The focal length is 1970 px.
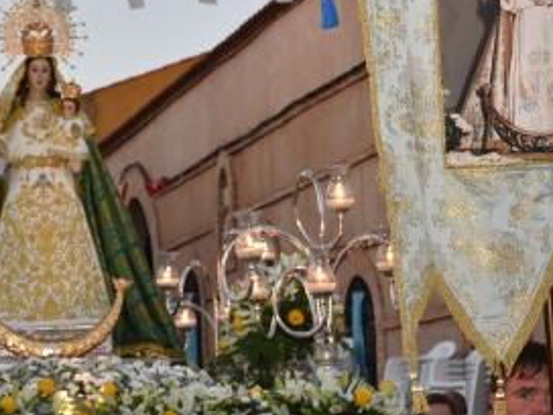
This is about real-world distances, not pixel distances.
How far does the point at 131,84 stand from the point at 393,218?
132 ft

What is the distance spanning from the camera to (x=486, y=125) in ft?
22.7

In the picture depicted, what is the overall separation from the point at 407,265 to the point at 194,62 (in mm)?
33284

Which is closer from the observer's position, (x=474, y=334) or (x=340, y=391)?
(x=474, y=334)

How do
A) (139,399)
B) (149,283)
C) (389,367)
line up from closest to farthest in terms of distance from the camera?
1. (139,399)
2. (149,283)
3. (389,367)

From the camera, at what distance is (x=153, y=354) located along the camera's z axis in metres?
12.9

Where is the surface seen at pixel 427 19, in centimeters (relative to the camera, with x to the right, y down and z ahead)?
(54, -67, 699)

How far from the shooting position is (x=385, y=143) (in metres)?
6.85

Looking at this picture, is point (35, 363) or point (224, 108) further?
point (224, 108)

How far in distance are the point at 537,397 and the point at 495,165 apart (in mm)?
1451

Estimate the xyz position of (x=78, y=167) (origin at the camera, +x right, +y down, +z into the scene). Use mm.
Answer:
(-1359, -271, 13468)

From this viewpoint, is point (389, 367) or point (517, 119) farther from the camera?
point (389, 367)

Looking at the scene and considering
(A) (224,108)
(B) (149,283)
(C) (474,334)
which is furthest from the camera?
(A) (224,108)

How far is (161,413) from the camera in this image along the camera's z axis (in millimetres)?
9690

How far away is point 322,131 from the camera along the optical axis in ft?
93.7

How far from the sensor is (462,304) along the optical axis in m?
6.76

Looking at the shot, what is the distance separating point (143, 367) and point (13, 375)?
755mm

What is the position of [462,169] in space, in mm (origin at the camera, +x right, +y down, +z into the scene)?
(647, -131, 6861)

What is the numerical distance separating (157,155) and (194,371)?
29199 millimetres

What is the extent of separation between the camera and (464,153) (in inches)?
271

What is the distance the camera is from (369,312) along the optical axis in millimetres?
26360

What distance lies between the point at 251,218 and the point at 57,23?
10.5ft

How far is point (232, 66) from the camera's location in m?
33.7
